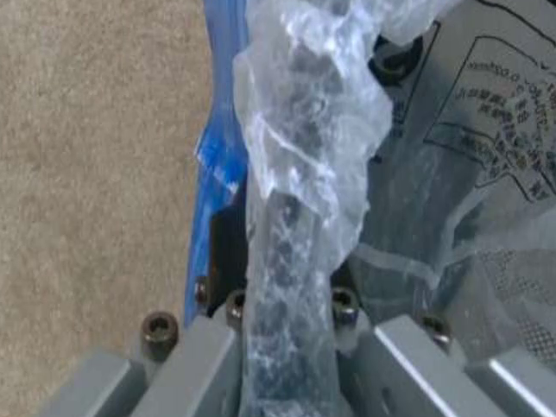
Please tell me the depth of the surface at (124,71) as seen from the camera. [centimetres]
about 33.6 cm

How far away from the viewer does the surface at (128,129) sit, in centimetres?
about 33.8 cm

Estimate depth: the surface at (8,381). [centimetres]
about 33.2 cm

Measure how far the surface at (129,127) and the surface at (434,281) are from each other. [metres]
about 0.248 m

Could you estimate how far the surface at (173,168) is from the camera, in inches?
about 13.5 in

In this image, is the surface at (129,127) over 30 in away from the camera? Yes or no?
no

